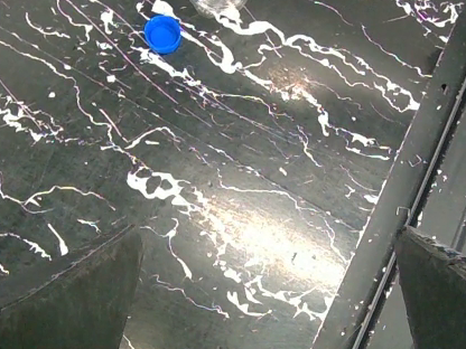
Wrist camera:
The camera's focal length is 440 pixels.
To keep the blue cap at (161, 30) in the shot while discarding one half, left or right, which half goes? Right.
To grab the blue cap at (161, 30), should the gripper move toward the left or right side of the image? Left.
